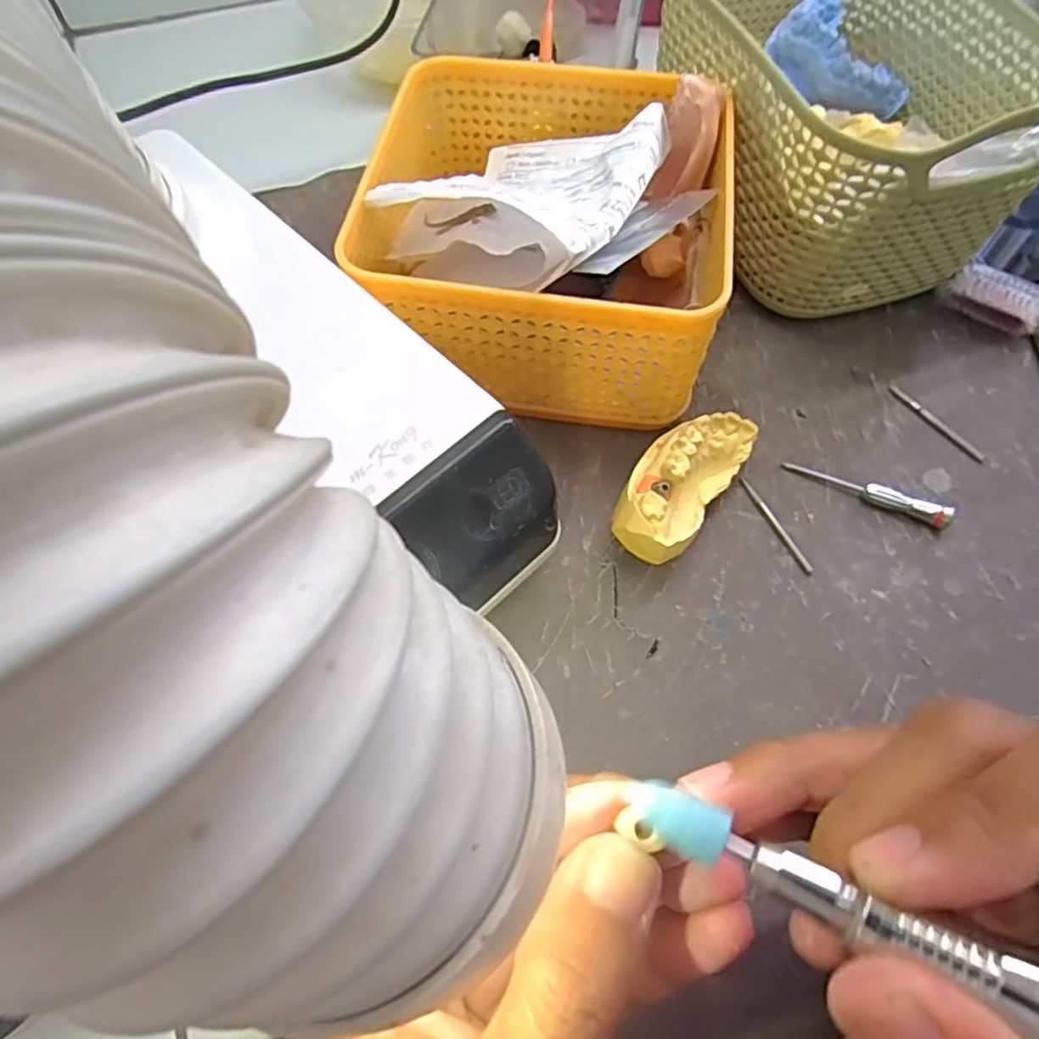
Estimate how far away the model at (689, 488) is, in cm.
23.2
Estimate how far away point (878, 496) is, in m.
0.239
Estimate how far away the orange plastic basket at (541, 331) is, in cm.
25.9
